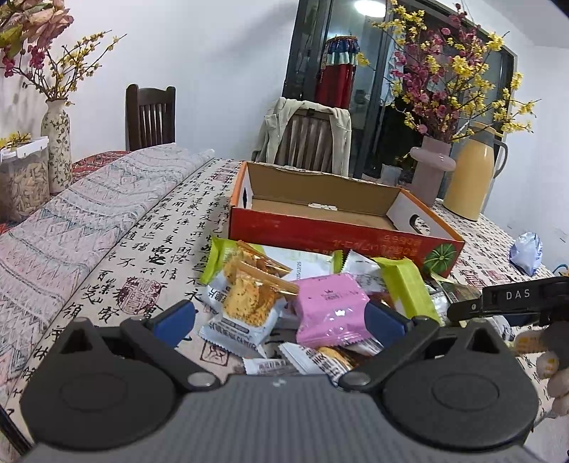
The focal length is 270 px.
The photo places the spot at (x=472, y=223) at a depth of 67.8 centimeters.
From the lens, the spot at (x=203, y=131) is about 179.3 centimeters away.
From where the picture was taken, the spot at (x=425, y=56) is about 55.6 centimeters away.
Looking through the camera, the spot at (x=467, y=192) is about 68.0 centimeters away.
The spot at (x=273, y=300) is at a depth of 21.5 centimeters.
